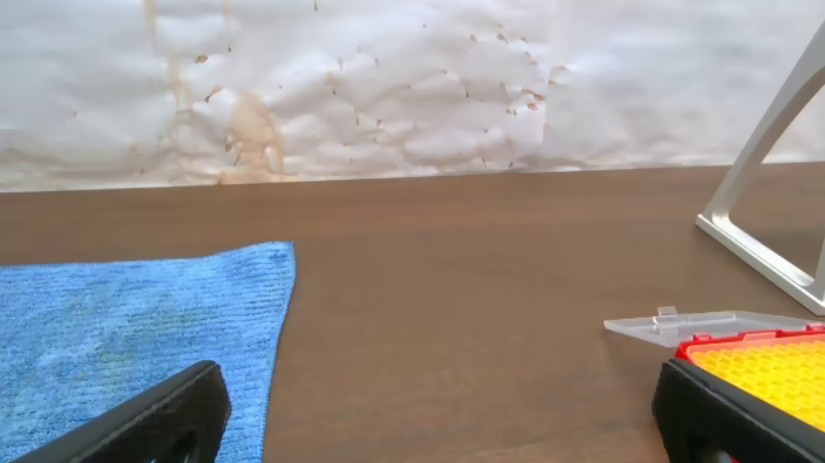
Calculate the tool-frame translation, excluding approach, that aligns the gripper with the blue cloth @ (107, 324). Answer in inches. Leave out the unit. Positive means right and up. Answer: -10.6, -6.0
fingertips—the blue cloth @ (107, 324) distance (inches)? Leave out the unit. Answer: 14.2
